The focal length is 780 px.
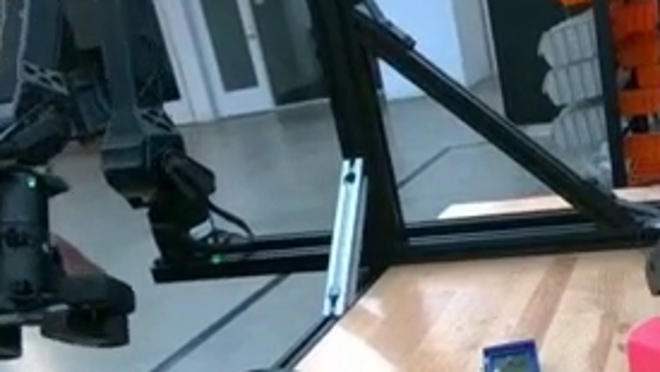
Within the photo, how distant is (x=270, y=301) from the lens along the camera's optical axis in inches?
125.30

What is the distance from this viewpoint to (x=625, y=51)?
2.50m

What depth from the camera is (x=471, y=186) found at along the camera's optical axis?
325.2 cm

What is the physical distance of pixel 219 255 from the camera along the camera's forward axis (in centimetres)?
85.1

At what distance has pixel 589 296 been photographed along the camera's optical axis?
1.847 feet

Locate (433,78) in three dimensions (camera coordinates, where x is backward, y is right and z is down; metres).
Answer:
(-0.679, 0.091, -0.092)

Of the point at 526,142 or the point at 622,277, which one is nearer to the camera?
the point at 622,277

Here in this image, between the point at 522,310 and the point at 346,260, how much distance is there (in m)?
0.17

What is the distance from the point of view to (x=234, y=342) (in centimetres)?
284.3

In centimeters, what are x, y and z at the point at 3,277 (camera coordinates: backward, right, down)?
(-54.5, -21.4, 6.3)

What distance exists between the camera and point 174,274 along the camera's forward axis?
0.86m

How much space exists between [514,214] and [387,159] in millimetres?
130

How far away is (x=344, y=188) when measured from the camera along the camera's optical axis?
71.0cm

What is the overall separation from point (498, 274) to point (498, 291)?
0.04 meters

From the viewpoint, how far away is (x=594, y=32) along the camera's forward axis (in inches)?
99.00

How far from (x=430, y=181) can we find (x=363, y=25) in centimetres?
283.3

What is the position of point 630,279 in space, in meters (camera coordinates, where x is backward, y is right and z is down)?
(-0.573, 0.233, 0.072)

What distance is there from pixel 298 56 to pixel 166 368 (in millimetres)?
2810

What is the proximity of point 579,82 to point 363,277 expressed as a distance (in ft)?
7.02
